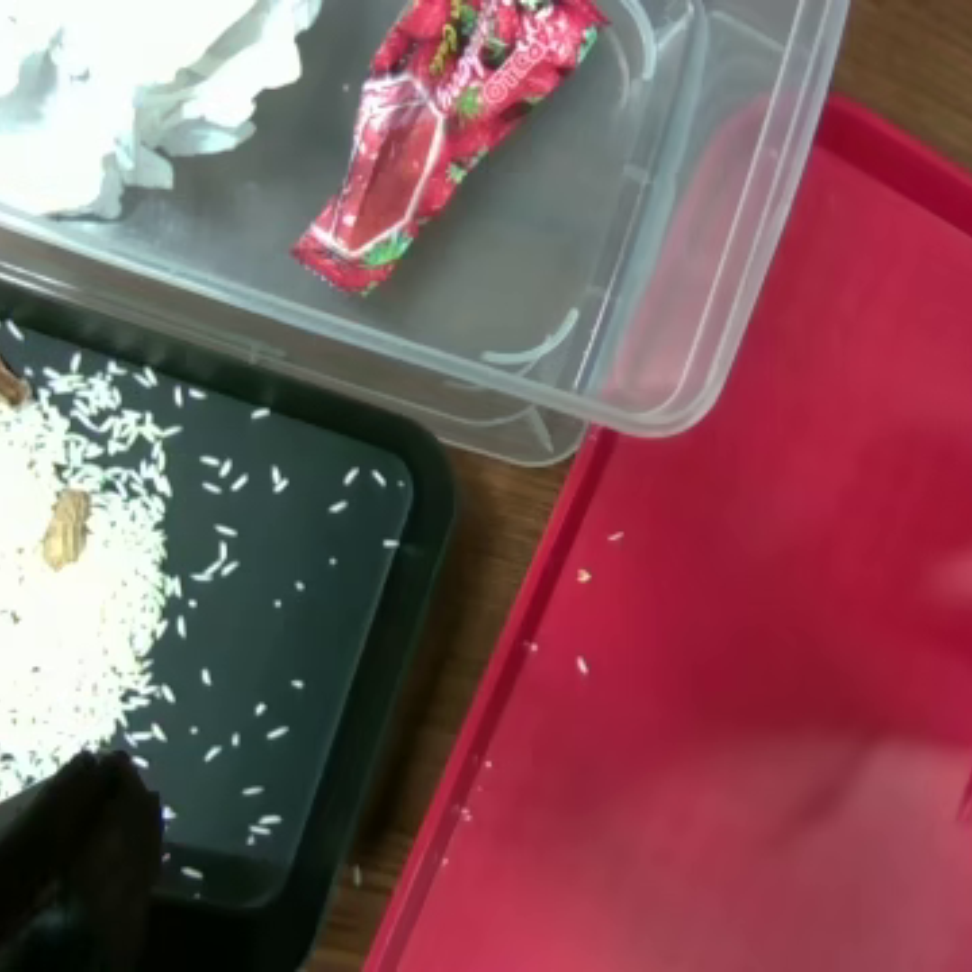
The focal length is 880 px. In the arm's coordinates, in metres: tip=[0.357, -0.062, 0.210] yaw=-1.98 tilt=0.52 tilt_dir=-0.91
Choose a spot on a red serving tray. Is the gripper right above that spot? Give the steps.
Red serving tray: pixel (711, 811)
Spot straight below the gripper: (410, 582)
Offset right in the picture: about 0.115 m
Offset up in the picture: about -0.093 m
Picture right, in the arm's axes = (cos(yaw), sin(yaw)) = (cos(-1.98), sin(-1.98)) = (-0.398, -0.917)
Picture up, in the arm's axes = (-sin(yaw), cos(yaw)) = (0.917, -0.398)
Move = offset right * picture right + offset up * picture up = 0.115 * (-0.398, -0.917) + (-0.093) * (0.917, -0.398) = (-0.131, -0.068) m
Goal = tip + move = (0.357, -0.062) + (-0.131, -0.068) = (0.226, -0.130) m
Distance to move = sqrt((-0.131)^2 + (-0.068)^2) = 0.148 m
Lined up (within 0.02 m)? 0.148 >= 0.02, so no
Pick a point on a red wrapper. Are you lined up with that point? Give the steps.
Red wrapper: pixel (476, 55)
Spot straight below the gripper: (410, 582)
Offset right in the picture: about 0.019 m
Offset up in the picture: about 0.176 m
Picture right, in the arm's axes = (cos(yaw), sin(yaw)) = (cos(-1.98), sin(-1.98)) = (-0.398, -0.917)
Picture up, in the arm's axes = (-sin(yaw), cos(yaw)) = (0.917, -0.398)
Move = offset right * picture right + offset up * picture up = 0.019 * (-0.398, -0.917) + 0.176 * (0.917, -0.398) = (0.154, -0.087) m
Goal = tip + move = (0.357, -0.062) + (0.154, -0.087) = (0.511, -0.149) m
Distance to move = sqrt(0.154^2 + (-0.087)^2) = 0.177 m
Lined up (within 0.02 m)? 0.177 >= 0.02, so no
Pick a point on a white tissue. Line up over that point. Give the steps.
White tissue: pixel (20, 98)
Spot straight below the gripper: (410, 582)
Offset right in the picture: about -0.114 m
Offset up in the picture: about 0.145 m
Picture right, in the arm's axes = (cos(yaw), sin(yaw)) = (cos(-1.98), sin(-1.98)) = (-0.398, -0.917)
Picture up, in the arm's axes = (-sin(yaw), cos(yaw)) = (0.917, -0.398)
Move = offset right * picture right + offset up * picture up = -0.114 * (-0.398, -0.917) + 0.145 * (0.917, -0.398) = (0.178, 0.047) m
Goal = tip + move = (0.357, -0.062) + (0.178, 0.047) = (0.535, -0.015) m
Distance to move = sqrt(0.178^2 + 0.047^2) = 0.184 m
Lined up before the move (within 0.02 m)? 0.184 >= 0.02, so no
